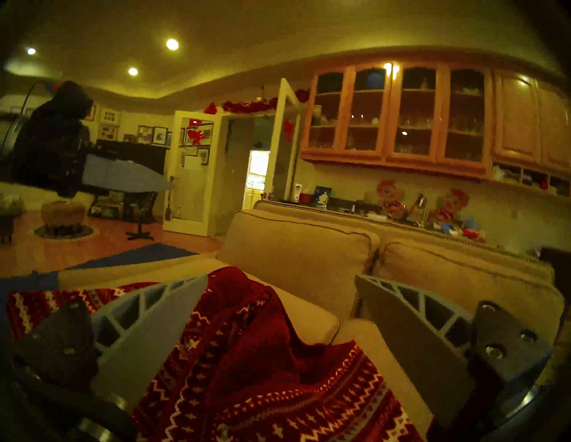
From where the picture was taken, the point at <341, 355> is about 36.3 centimeters away.
In this image, the depth of the point at <152, 322> is roughly 6.9 centimeters.
Along the camera's viewing axis, the point at <311, 56> is 202.1 centimeters out.
